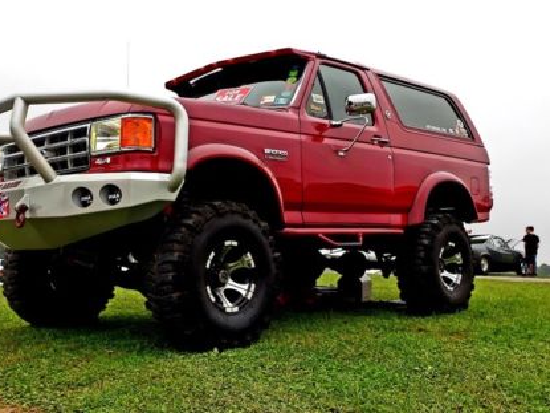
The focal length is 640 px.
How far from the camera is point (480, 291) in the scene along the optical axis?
9.12 m

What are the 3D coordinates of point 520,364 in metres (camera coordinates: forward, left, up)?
(3.50, -1.31, -0.85)

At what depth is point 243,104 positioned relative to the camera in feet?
15.7

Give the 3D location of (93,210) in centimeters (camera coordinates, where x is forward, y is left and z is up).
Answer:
(364, 106, -2)

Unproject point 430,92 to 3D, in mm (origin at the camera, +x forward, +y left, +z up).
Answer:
(6725, -1610, 1188)

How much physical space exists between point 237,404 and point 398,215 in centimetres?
335

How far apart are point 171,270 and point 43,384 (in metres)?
0.96

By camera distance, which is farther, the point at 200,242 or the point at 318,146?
the point at 318,146

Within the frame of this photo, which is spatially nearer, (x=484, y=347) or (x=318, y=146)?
(x=484, y=347)

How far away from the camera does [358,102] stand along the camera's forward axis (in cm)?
485

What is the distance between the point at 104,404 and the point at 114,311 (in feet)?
12.1

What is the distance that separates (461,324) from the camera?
510 cm

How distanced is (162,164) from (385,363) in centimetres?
172

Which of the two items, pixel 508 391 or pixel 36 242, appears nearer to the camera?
pixel 508 391

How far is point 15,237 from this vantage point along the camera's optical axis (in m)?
4.12

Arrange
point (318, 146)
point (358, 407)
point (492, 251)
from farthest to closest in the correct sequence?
1. point (492, 251)
2. point (318, 146)
3. point (358, 407)

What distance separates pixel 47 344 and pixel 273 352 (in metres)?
1.56

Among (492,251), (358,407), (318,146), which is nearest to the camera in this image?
(358,407)

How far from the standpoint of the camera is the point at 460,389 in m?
2.99

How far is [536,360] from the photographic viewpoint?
11.9ft

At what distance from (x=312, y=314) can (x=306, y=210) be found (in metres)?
1.35

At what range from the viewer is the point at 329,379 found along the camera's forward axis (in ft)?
10.3

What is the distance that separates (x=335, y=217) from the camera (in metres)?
5.09
